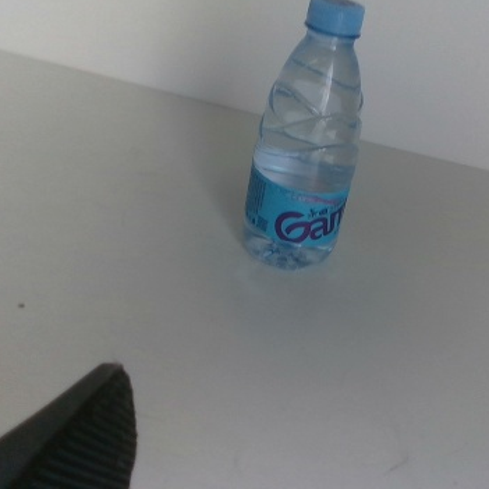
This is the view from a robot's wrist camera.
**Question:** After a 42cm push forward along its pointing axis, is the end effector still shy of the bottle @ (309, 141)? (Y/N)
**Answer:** N

